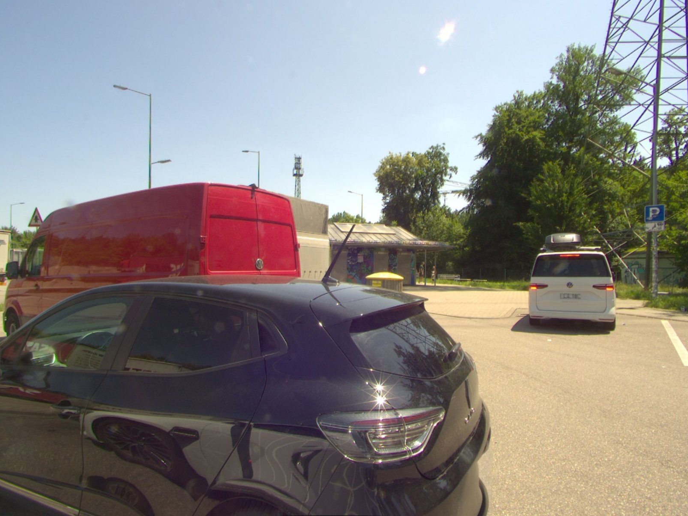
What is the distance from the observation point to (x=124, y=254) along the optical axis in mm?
5666

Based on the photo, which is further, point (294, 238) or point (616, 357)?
point (616, 357)

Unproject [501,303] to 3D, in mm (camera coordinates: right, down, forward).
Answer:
(6506, 1827, 17763)

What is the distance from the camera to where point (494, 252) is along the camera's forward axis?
55.2 m

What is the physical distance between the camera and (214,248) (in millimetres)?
4968

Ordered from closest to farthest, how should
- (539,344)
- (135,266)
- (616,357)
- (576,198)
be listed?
(135,266) < (616,357) < (539,344) < (576,198)

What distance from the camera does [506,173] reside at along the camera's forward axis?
167ft

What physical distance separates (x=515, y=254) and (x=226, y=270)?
48.4 m

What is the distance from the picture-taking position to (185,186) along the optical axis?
202 inches

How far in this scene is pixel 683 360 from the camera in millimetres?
6977

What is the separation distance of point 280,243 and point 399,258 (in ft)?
82.3

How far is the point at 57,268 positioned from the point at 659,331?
1285 centimetres

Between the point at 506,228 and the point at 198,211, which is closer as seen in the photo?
the point at 198,211

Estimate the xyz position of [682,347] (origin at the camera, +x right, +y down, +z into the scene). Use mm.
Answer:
(6414, 1629, 8206)

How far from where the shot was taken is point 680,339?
361 inches

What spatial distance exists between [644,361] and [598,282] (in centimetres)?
325

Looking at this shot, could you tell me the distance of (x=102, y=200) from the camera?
6297 mm

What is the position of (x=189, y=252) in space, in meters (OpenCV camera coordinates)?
(-1.81, -0.07, 4.89)

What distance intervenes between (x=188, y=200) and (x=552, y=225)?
104 feet

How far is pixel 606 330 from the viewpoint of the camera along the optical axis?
10496 millimetres

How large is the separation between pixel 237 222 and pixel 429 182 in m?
59.9

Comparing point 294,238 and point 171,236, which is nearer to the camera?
point 171,236

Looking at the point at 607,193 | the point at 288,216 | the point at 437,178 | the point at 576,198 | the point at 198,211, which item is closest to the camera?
the point at 198,211
